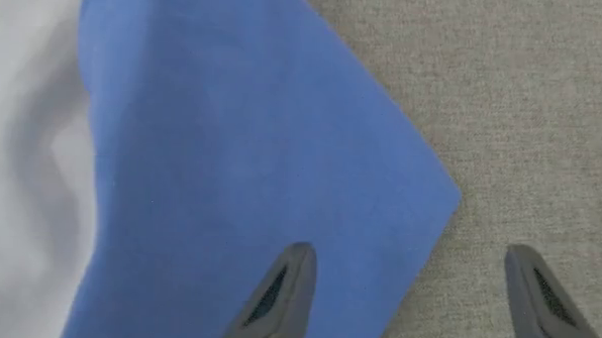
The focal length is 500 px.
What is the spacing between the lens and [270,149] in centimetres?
14.2

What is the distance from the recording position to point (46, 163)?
0.519 ft

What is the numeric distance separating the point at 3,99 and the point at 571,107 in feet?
0.585

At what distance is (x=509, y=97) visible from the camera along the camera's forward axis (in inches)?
6.61

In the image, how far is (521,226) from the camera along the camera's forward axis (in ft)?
0.488

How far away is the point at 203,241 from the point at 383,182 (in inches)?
2.03

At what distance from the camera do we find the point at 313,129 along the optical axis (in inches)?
5.71

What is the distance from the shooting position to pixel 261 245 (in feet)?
0.451

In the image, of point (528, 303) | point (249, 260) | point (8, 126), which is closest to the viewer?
point (528, 303)

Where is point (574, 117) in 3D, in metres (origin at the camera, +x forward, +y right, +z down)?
(0.163, 0.096, -0.019)

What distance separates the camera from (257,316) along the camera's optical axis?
0.288 feet

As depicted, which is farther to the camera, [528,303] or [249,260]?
[249,260]

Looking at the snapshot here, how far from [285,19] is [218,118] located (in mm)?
35

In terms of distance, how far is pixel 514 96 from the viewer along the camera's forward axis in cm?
16.8

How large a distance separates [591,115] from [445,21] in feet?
0.211

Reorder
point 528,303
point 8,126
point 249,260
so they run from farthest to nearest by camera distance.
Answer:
point 8,126
point 249,260
point 528,303

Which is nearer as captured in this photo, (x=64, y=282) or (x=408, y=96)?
(x=64, y=282)

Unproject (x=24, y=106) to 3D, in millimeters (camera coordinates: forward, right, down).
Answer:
(162, -77, -18)

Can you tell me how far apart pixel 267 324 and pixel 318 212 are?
0.060m

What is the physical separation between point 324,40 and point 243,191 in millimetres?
50

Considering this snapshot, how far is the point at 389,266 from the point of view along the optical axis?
0.145 meters

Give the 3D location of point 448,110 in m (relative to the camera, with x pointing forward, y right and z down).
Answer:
(0.167, 0.050, -0.020)
